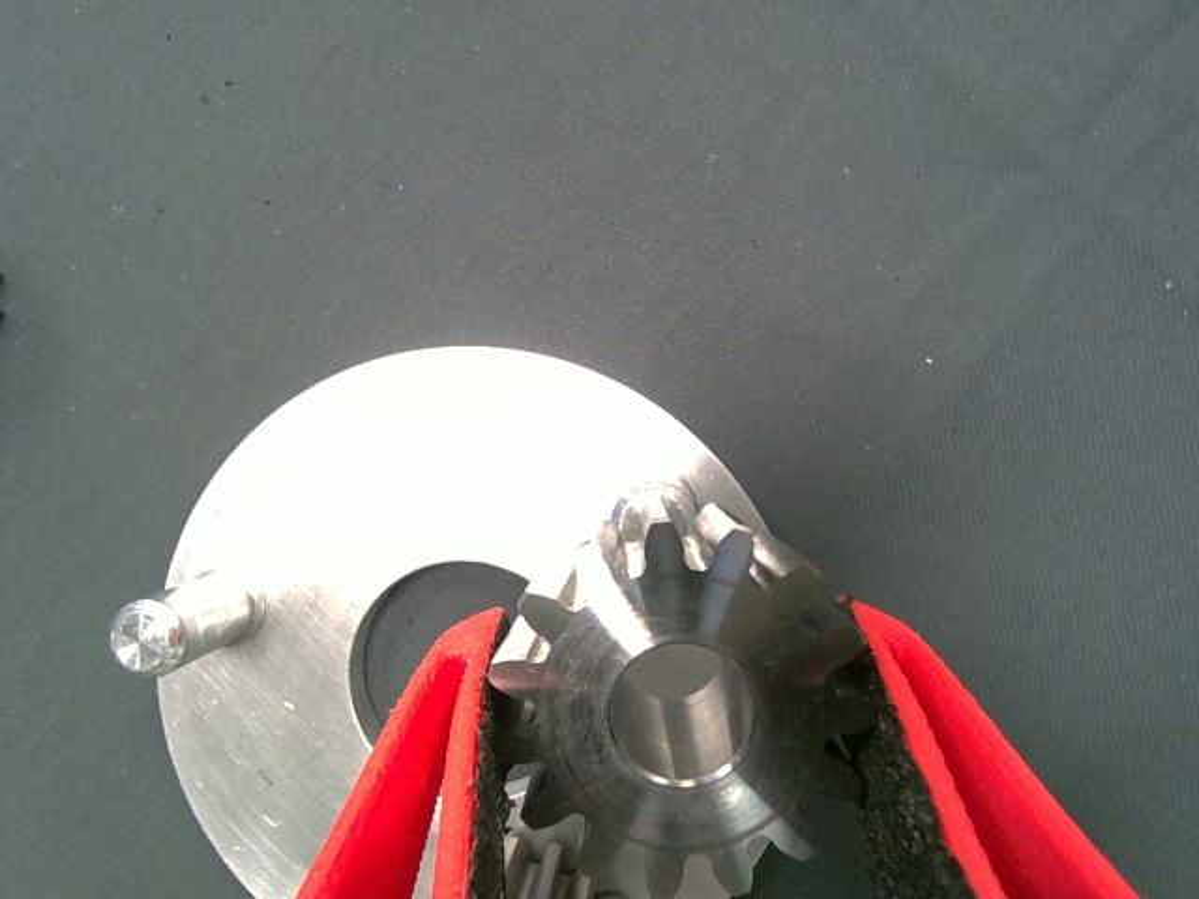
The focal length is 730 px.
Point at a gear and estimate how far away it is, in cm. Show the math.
Location: (630, 656)
Endpoints: (581, 848), (790, 548)
Apparent span = sqrt((790 - 581)^2 + (848 - 548)^2) = 366 px
Physical span: about 3.9 cm
Depth = focal length * physical span / apparent span = 730 * 3.9 / 366 = 7.8 cm
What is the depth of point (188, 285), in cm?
15.2
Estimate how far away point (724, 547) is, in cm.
8.0
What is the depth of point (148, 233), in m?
0.152
